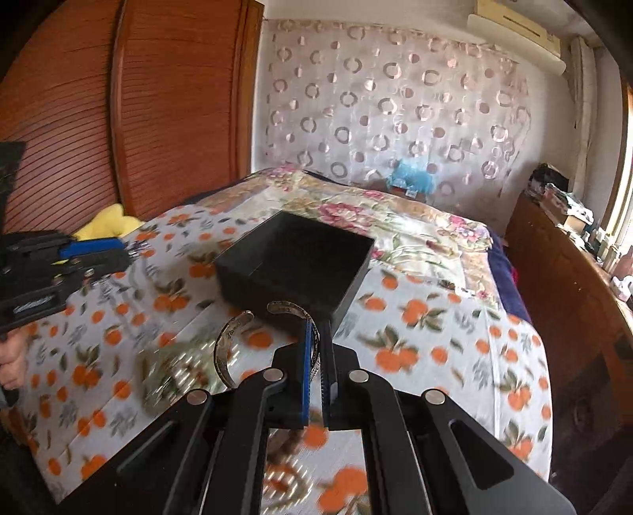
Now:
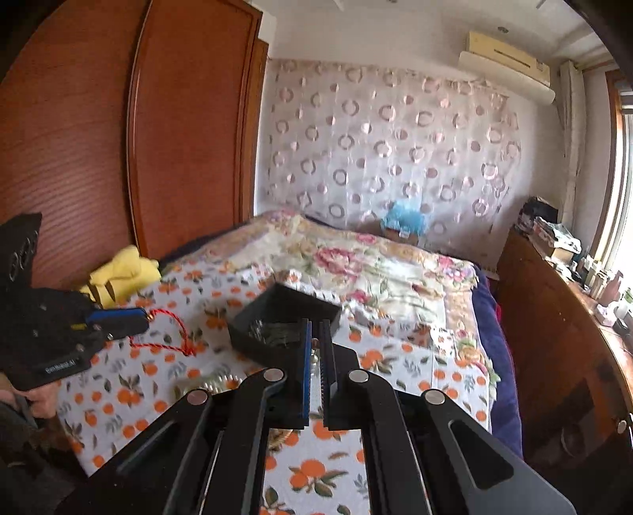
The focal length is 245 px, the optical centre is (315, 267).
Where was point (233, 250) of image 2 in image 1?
[229, 205]
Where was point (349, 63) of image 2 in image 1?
[350, 22]
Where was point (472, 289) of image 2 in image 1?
[487, 250]
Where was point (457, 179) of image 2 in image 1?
[465, 139]
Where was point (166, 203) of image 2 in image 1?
[156, 159]
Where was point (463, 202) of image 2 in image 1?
[472, 164]
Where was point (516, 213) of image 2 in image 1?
[526, 179]
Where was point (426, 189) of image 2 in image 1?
[433, 148]
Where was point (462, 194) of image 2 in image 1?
[471, 155]
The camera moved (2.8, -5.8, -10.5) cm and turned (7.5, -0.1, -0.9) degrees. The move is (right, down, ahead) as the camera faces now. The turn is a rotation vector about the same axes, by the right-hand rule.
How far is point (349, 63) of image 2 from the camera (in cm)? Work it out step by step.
Same point in image 1: (350, 22)
Lens distortion: too large to triangulate
Depth by eye ≈ 154.4 cm
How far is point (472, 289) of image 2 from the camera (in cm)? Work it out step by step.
Same point in image 1: (487, 250)
Lens distortion: too large to triangulate
Depth by eye ≈ 110.5 cm
